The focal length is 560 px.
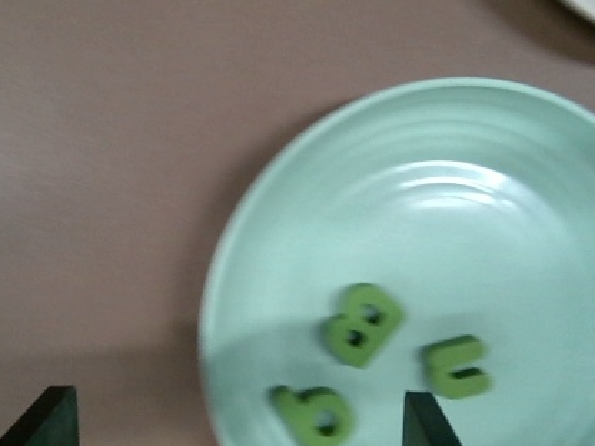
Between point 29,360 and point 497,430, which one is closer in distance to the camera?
point 29,360

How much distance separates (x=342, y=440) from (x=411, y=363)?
4.2 centimetres

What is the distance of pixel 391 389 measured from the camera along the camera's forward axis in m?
0.235

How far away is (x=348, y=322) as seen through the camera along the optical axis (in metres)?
0.223

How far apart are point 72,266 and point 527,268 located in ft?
0.618

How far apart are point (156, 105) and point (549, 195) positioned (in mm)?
165

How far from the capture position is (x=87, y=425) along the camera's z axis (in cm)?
22.6

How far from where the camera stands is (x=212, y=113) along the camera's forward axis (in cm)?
22.1

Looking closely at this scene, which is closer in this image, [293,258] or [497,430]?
[293,258]

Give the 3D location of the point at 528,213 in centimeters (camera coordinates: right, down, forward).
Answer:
(9.6, -0.4, 23.5)

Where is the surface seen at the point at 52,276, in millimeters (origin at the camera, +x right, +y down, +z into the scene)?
(-98, 21, 218)

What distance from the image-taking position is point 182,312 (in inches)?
8.92

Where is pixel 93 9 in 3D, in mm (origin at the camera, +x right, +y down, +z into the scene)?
(-80, -84, 211)

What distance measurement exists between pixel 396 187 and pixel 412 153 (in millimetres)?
15

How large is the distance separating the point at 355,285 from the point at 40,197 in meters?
0.131

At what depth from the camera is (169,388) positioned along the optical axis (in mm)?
229

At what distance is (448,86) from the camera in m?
0.204

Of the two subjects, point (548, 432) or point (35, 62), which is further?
point (548, 432)

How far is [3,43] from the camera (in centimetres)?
20.8

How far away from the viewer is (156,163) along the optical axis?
0.220m
